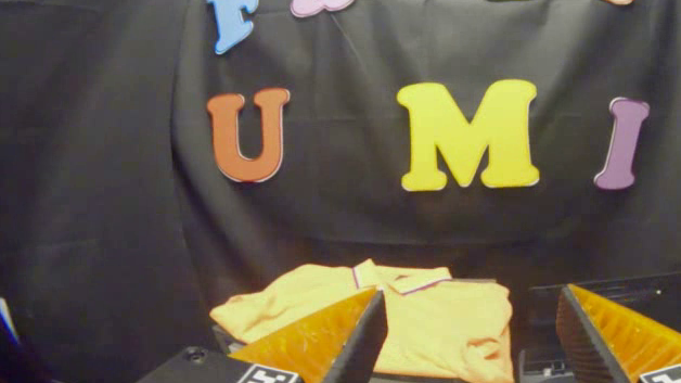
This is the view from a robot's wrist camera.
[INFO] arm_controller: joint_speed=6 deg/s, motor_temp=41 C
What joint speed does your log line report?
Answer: The log line reports a joint speed of 6 deg/s.
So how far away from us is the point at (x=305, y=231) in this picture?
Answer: Approximately 1099 mm.
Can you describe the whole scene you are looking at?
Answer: A light orange-yellow collared shirt lies in front of a black fabric backdrop. Colourful letters are fixed to the backdrop, including a red-orange U, a yellow M and a purple I. The two orange-padded fingers of your gripper reach in from the bottom of the view.
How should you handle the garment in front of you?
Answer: Pinch the fabric gently and lift it slowly so it doesn't snag or crumple.
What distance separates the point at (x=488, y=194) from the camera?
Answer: Approximately 866 mm.
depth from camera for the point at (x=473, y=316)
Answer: Approximately 435 mm.
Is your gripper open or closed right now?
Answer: It is open.
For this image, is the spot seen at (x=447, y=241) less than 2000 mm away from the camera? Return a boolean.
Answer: True
